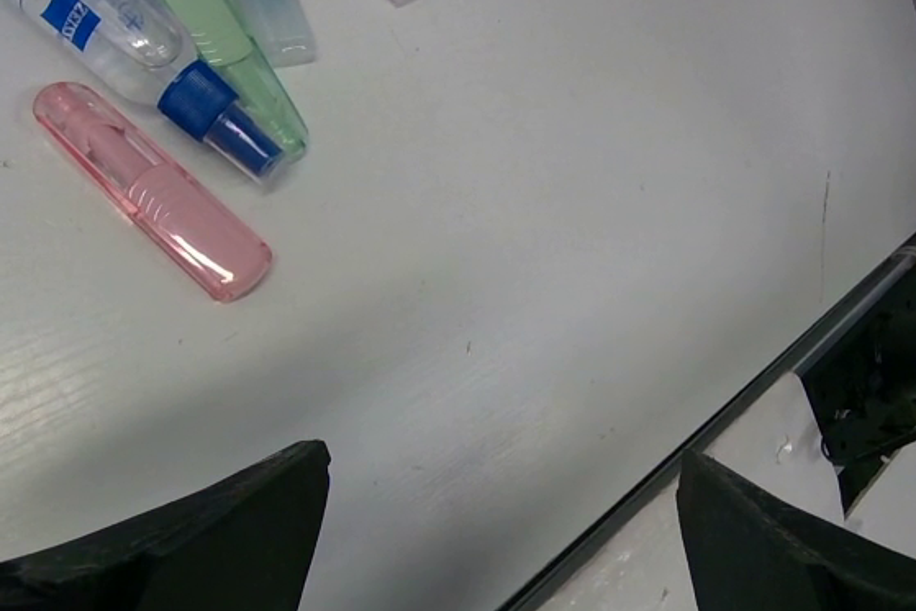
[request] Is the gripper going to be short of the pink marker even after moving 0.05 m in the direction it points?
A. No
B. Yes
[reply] B. Yes
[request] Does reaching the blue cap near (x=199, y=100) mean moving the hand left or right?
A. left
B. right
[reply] A. left
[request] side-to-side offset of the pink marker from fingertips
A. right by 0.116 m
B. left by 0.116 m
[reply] B. left by 0.116 m
